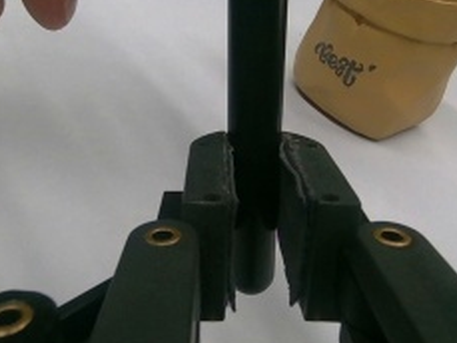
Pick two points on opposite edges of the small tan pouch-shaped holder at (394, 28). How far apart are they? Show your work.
Physical span ≈ 7.4 cm
Edges: (320, 9), (450, 75)
Span in the image = √((450 − 320)² + (75 − 9)²) = 146 px
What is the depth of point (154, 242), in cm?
6.9
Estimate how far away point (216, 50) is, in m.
0.286
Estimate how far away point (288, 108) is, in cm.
24.6
